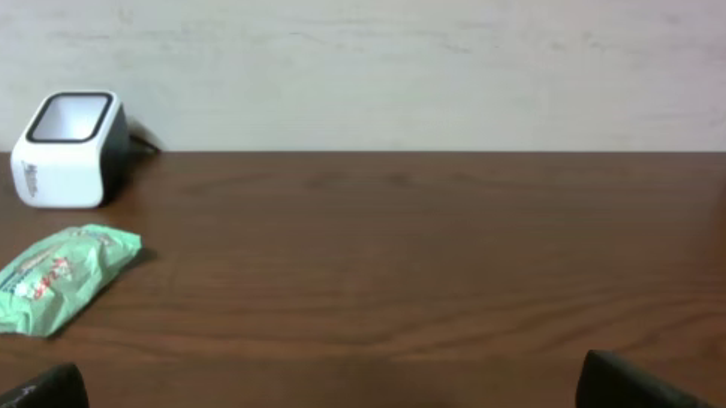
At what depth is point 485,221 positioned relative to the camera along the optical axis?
1.568 ft

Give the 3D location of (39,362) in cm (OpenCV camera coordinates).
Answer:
(-20.9, 10.2, 29.1)

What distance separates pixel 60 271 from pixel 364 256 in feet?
0.769

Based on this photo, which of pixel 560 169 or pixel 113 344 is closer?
pixel 113 344

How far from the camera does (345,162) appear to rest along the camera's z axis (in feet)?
1.930

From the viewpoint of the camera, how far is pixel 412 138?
61.7 centimetres

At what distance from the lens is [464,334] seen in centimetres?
34.1

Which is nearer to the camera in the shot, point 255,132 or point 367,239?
point 367,239

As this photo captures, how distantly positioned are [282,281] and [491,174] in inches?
11.99

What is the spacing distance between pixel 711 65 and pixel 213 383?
2.154 ft

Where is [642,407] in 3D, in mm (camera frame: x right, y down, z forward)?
(44, 32, 79)

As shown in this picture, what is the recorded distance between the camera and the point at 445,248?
1.423 ft

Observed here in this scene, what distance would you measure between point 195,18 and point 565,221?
440 mm

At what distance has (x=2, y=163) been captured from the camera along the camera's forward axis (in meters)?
0.544

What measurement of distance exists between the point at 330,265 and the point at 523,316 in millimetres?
152

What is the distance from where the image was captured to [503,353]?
0.326 meters

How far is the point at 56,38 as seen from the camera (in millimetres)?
520

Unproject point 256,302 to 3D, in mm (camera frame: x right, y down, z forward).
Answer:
(-80, 74, 356)

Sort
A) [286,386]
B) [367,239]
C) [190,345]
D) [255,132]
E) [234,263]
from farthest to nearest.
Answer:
[255,132] → [367,239] → [234,263] → [190,345] → [286,386]

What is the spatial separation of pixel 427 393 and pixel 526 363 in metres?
0.073

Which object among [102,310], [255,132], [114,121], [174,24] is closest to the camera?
[102,310]

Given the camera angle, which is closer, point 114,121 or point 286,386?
point 286,386

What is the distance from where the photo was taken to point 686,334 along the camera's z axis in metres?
0.356
